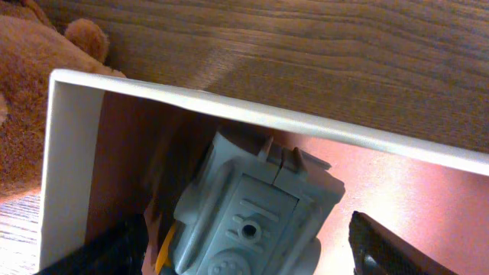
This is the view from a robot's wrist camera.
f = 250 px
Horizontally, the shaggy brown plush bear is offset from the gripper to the left.
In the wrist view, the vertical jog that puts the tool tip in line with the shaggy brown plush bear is 6.1 centimeters up.
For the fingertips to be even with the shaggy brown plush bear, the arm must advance 3.2 centimeters.
